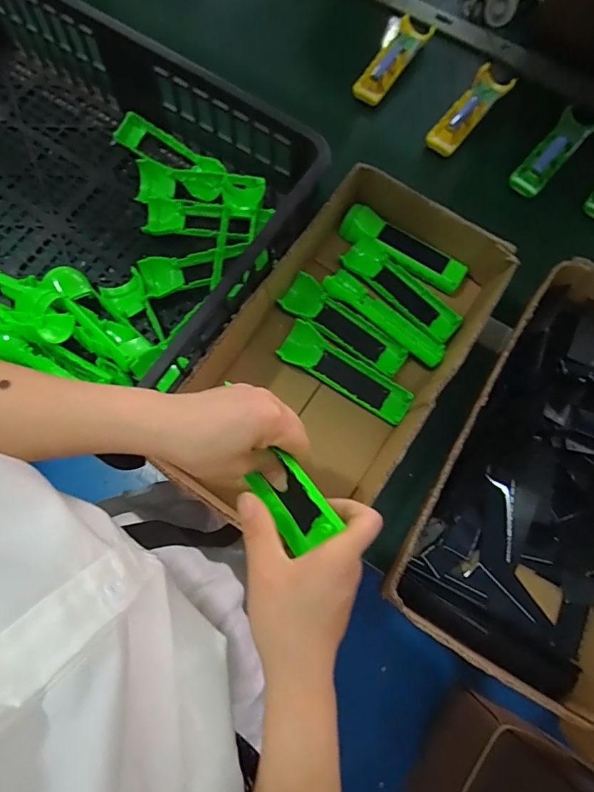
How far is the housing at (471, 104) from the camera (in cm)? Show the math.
Opposite edges: (498, 66), (432, 150)
True size ≈ 16.1 cm
Size in the image = √((498 - 432)² + (150 - 66)²) = 107 px
Focal length ≈ 460 px
Distance = focal length × true size / size in the image = 460 × 16.1 / 107 = 69.2 cm
